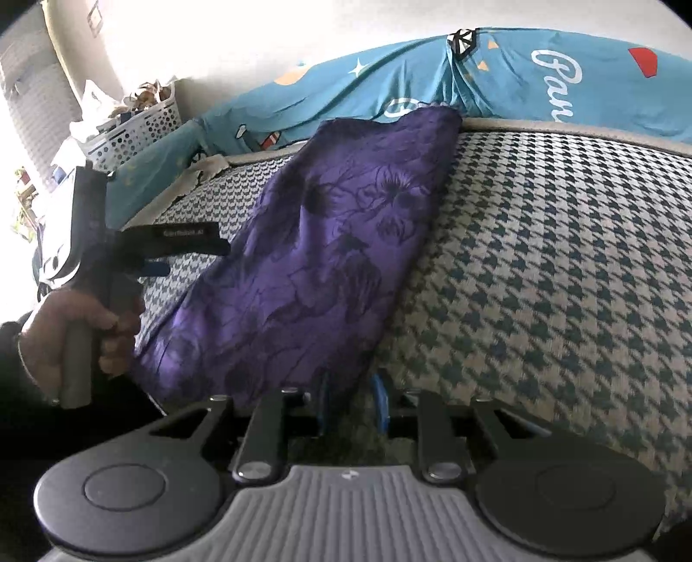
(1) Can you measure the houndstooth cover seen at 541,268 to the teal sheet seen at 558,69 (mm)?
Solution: approximately 384 mm
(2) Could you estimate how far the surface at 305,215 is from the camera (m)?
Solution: approximately 0.318 m
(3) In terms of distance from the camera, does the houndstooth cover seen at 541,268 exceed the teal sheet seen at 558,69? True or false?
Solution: false
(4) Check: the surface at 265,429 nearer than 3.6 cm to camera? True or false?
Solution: false
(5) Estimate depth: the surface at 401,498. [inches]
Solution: approximately 1.9 in
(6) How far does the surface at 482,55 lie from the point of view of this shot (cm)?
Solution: approximately 38.8 cm
